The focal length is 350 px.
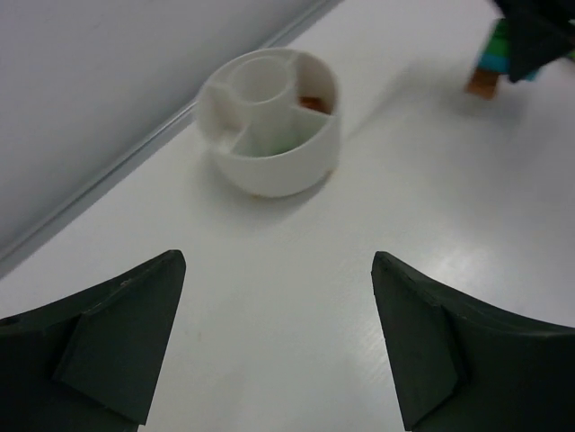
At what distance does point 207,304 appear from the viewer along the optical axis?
36.1 cm

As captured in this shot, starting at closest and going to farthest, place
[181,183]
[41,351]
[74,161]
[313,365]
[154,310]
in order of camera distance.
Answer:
[41,351], [154,310], [313,365], [181,183], [74,161]

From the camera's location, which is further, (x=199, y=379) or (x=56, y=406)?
(x=199, y=379)

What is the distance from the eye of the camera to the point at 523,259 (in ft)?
1.093

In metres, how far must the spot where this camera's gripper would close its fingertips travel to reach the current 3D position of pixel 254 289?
0.221

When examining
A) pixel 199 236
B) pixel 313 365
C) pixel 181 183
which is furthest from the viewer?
pixel 181 183

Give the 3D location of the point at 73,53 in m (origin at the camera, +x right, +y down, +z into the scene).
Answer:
(-0.247, -0.190, 0.396)

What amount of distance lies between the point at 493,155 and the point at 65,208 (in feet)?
1.768

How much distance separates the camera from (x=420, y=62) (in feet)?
1.533

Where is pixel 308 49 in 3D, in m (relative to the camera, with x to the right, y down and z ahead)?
(0.027, -0.252, 0.513)

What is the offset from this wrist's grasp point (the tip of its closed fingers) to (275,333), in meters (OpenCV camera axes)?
(-0.008, 0.092, 0.189)

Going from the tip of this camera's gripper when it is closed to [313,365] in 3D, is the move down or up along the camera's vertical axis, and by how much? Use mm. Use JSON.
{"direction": "down", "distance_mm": 116}

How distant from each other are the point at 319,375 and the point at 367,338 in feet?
0.182

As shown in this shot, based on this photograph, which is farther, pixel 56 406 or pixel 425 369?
pixel 425 369

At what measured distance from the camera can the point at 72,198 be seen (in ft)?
1.559

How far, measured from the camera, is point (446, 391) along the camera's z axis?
0.262ft

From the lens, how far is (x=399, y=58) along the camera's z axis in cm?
47.6

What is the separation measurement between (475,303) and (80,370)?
0.318 ft

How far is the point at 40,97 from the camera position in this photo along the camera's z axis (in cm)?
39.9

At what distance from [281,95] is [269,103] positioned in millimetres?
12

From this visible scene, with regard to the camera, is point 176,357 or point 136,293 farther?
point 176,357

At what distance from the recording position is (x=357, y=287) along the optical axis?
346mm

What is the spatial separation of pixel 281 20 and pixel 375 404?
0.563 meters

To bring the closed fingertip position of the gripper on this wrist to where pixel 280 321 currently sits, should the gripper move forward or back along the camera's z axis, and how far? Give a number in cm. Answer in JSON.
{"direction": "forward", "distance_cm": 19.3}

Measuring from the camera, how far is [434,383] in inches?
3.42

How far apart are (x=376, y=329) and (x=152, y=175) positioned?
1.078 feet

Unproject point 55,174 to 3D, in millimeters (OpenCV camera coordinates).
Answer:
(-313, -62, 464)
